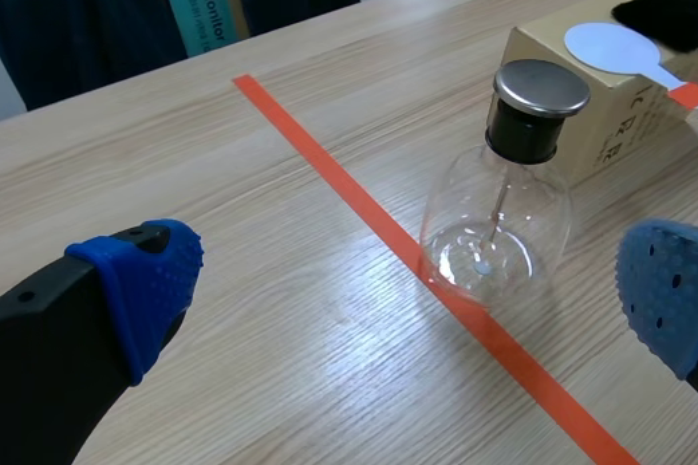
Q1. will need to grip the cap at <539, 93>, how wide is it
A) 62 millimeters B) 42 millimeters C) 94 millimeters D) 141 millimeters
A1. B) 42 millimeters

Q2. camera to the cap at <539, 93> distance pls
A) 177 millimeters B) 266 millimeters
A2. B) 266 millimeters

